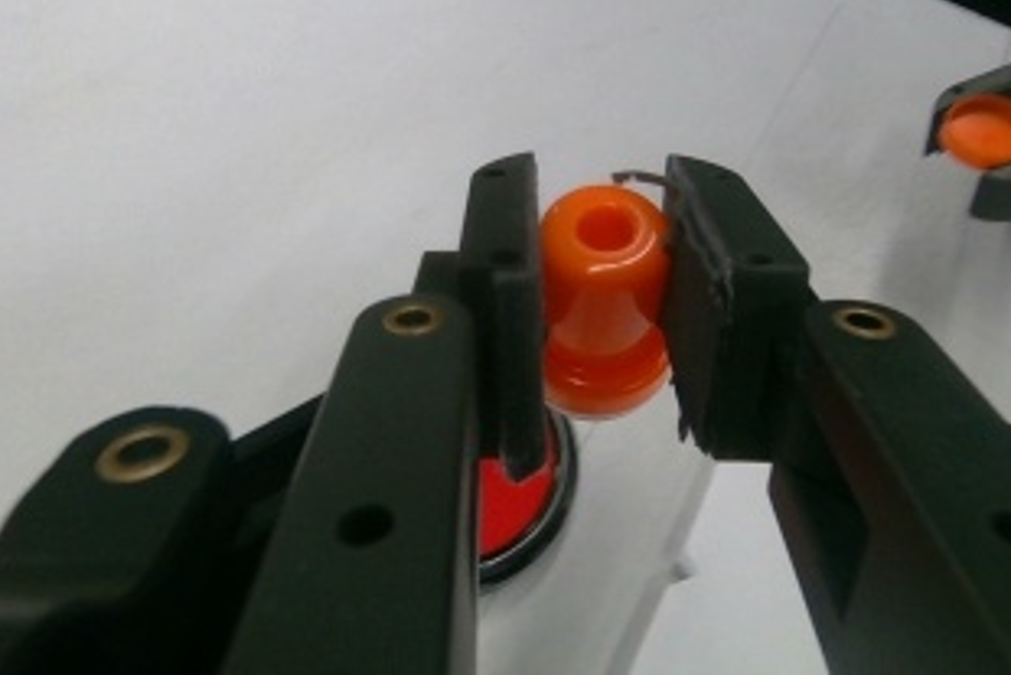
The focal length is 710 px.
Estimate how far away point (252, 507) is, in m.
0.07
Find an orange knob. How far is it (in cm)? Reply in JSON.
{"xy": [604, 265], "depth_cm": 9.8}
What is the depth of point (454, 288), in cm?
8.4
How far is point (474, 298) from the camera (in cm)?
7.9
